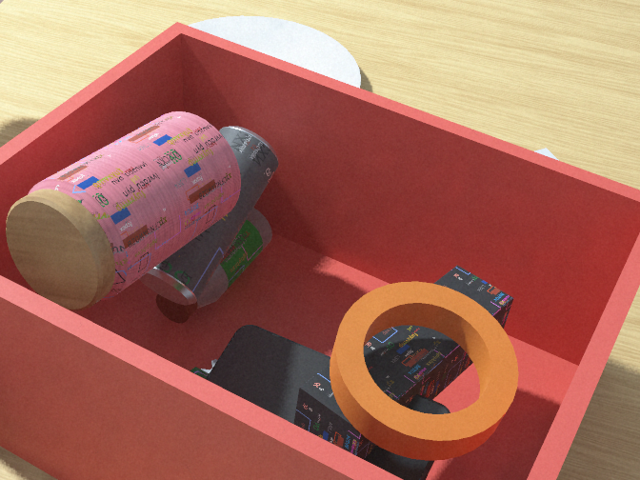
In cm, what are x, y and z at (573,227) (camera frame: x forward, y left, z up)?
(65.8, -17.8, 0.9)

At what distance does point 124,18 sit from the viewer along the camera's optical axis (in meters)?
1.07

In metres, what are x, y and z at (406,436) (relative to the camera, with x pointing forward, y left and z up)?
(0.513, -0.047, -0.108)

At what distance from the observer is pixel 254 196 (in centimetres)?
70.3

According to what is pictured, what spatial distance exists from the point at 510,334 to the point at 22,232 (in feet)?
1.28

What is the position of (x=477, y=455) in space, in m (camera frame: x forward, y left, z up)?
(0.664, -0.112, -0.153)

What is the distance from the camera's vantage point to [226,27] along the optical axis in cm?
104.5

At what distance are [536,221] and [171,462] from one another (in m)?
0.31

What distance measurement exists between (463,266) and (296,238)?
0.507ft

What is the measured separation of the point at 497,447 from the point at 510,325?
0.11 meters

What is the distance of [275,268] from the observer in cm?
78.8

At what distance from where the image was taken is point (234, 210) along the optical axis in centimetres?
68.8

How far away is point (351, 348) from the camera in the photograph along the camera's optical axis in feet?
1.78

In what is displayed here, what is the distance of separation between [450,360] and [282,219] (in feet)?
0.82

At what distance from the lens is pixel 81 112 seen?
658mm

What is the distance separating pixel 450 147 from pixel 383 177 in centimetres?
6.9

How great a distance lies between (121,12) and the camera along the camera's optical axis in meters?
1.08

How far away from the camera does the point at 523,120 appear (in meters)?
0.98
